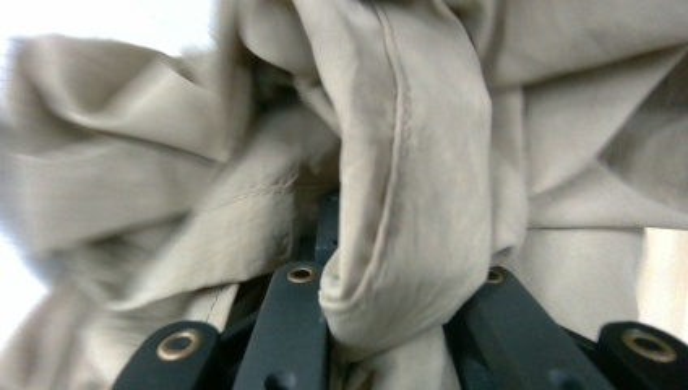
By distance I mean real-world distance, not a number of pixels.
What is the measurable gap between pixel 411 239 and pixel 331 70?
0.111ft

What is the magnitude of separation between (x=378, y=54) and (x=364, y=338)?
52 millimetres

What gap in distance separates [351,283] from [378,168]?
20 millimetres

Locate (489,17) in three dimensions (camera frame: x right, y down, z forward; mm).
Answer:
(33, -40, 79)

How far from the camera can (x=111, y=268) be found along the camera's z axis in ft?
0.362

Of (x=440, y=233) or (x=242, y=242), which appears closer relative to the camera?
(x=440, y=233)

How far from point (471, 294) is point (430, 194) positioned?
21mm

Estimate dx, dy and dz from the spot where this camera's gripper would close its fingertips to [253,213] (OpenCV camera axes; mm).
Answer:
(-34, -2, -16)

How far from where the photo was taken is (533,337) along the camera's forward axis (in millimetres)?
57

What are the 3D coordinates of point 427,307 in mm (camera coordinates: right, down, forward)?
(15, 21, 65)

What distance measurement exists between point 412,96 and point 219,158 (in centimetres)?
5.9

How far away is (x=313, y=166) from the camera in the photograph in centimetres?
9.9

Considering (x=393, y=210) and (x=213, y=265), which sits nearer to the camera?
(x=393, y=210)

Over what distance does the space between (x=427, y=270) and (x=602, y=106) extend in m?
0.067

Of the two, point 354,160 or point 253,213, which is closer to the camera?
point 354,160

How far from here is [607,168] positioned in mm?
96

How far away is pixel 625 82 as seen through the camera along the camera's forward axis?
0.086 m

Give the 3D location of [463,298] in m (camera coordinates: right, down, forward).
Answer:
(0.023, 0.020, 0.067)

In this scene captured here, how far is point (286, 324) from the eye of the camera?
60 mm

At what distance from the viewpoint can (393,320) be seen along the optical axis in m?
0.063

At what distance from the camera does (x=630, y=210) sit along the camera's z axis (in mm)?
96

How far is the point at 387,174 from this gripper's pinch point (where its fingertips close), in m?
0.053

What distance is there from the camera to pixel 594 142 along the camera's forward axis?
0.297 ft

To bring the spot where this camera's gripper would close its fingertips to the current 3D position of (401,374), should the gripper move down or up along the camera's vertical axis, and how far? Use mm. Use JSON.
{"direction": "down", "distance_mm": 25}

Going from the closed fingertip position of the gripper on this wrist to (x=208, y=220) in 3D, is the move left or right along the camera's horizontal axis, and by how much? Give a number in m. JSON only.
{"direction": "left", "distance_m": 0.048}
